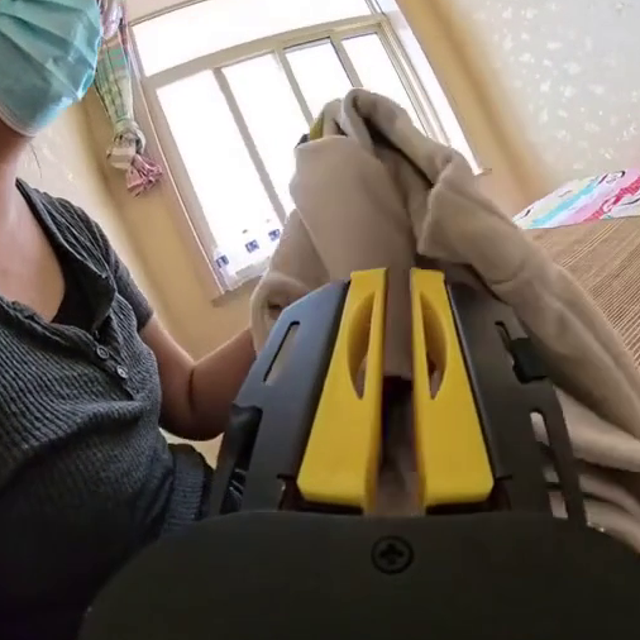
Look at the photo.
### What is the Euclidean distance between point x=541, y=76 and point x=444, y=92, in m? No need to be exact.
The straight-line distance between point x=541, y=76 and point x=444, y=92 is 0.8 meters.

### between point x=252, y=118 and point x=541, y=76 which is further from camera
Of the pair point x=252, y=118 and point x=541, y=76, the one farther out is point x=252, y=118.

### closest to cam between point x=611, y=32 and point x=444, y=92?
Looking at point x=611, y=32 and point x=444, y=92, the camera sits closer to point x=611, y=32.

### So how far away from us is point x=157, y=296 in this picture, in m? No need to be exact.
From the lens, point x=157, y=296 is about 2.0 meters away.

